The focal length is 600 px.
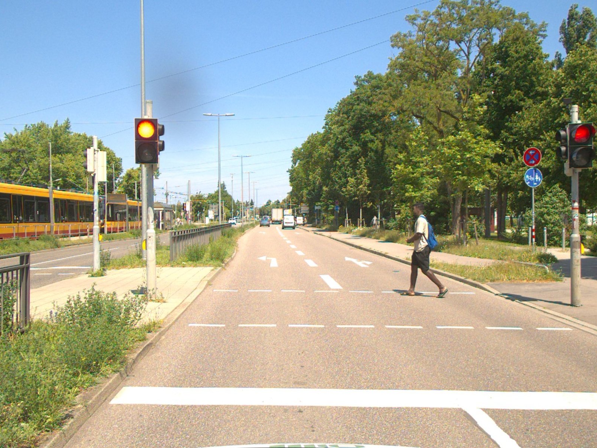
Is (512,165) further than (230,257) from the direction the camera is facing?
Yes

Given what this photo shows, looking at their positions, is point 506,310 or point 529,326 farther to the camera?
point 506,310

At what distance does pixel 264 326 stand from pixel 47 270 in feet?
39.4

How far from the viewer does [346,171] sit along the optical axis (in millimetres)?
61922

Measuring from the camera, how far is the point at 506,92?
132 feet

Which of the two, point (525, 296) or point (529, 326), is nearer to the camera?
point (529, 326)

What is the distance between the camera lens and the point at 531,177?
19676 millimetres

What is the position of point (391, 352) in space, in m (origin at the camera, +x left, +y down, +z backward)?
(-1.07, 1.41, -6.98)

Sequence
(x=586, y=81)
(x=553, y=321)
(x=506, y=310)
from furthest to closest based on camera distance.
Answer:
(x=586, y=81) > (x=506, y=310) > (x=553, y=321)

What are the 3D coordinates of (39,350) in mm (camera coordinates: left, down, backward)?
(2306, 1075, -5318)

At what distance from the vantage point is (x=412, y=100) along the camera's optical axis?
127 feet

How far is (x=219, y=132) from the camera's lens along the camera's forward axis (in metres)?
44.2

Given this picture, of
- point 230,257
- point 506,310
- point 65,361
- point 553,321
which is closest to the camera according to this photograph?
point 65,361

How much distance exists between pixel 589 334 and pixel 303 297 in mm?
4993

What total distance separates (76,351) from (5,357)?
1.84 feet

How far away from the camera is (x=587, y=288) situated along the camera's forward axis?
12.5m

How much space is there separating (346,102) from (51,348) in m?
61.2

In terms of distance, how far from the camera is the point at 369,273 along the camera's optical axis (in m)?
16.7

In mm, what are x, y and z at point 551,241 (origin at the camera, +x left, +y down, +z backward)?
(-12315, 810, -29669)

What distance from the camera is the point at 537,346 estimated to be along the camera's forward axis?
7.36 metres

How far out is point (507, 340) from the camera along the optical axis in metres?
7.71

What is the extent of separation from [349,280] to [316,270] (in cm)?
281

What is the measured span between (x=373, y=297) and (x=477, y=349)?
14.7 feet
